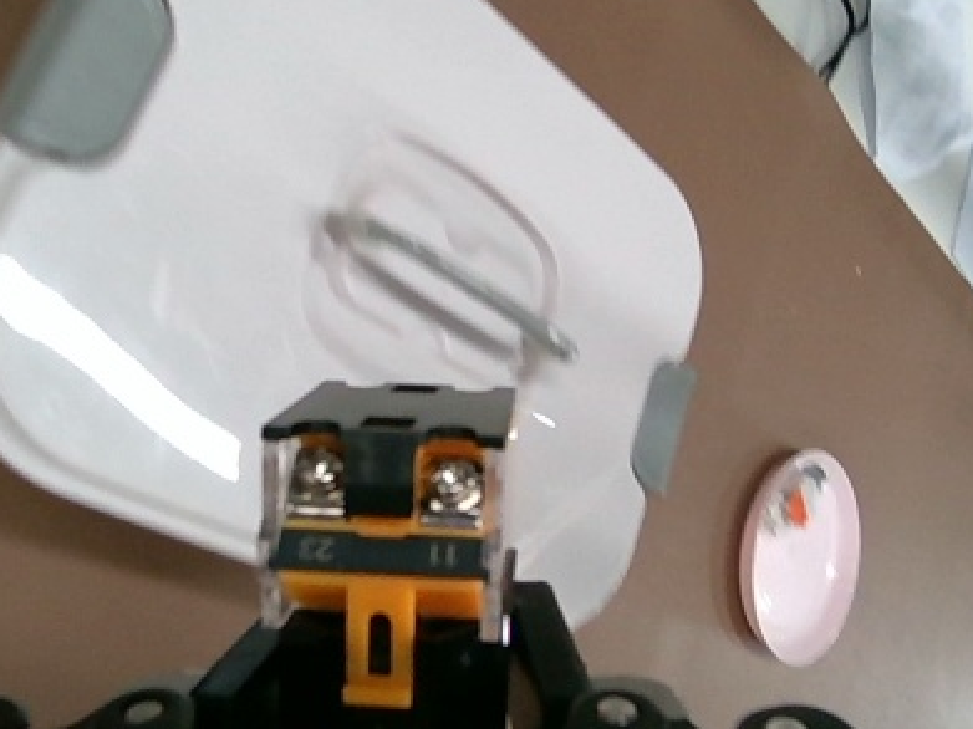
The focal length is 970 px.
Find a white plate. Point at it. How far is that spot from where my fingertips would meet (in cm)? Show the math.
Where the fingertips would meet: pixel (415, 666), depth ~ 16.4 cm
White plate: pixel (802, 551), depth ~ 83.4 cm
Forward = object depth - fingertip depth = 83.4 - 16.4 = 67.0 cm
Right of the fingertips ~ 29.4 cm
Down from the fingertips ~ 15.4 cm
Distance = sqrt(forward**2 + right**2 + down**2) = sqrt(67.0**2 + 29.4**2 + 15.4**2) = 74.8 cm
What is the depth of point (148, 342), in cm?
29.7
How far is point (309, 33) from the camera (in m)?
0.338
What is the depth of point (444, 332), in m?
0.380
